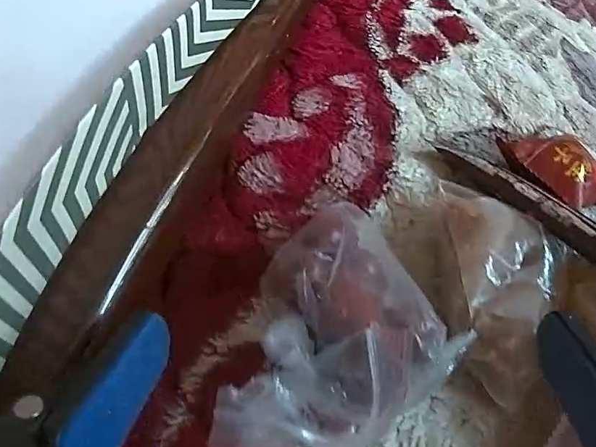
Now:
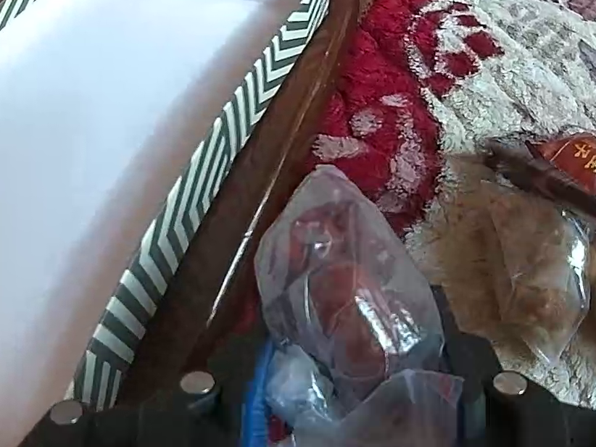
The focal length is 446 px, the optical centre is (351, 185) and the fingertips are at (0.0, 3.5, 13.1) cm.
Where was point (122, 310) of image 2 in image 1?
out of view
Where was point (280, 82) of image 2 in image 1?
[212, 48]
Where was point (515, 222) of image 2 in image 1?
[477, 234]
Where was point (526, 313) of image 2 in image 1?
[485, 347]
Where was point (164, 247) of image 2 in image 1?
[36, 233]
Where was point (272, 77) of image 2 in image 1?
[202, 40]
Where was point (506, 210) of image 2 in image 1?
[467, 218]
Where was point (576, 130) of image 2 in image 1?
[555, 132]
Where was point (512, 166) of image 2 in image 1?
[479, 167]
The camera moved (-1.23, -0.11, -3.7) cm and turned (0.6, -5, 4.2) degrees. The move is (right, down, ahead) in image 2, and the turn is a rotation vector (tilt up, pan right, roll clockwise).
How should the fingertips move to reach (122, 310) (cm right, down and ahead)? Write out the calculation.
Match in image 1: out of view, so can't triangulate
Depth: about 12.6 cm
Right of the camera: about -7.4 cm
Down from the camera: about 4.0 cm
Offset = (right, down, depth) - fingertips = (-7.4, 4.0, 12.6) - (0.0, 3.5, 13.1) = (-7.4, 0.5, -0.5) cm
Between the fingers? no
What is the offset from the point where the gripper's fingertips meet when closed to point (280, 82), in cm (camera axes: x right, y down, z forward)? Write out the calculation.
Match in image 1: (212, 48)
Lens distortion: too large to triangulate
Depth: about 23.1 cm
Right of the camera = (x - centre x) * depth / focal length = (280 - 351) * 23.1 / 446 = -3.7 cm
Down from the camera = (y - centre y) * depth / focal length = (82 - 185) * 23.1 / 446 = -5.3 cm
Offset = (right, down, depth) - fingertips = (-3.7, -5.3, 23.1) - (0.0, 3.5, 13.1) = (-3.7, -8.8, 10.0) cm
Between the fingers? no
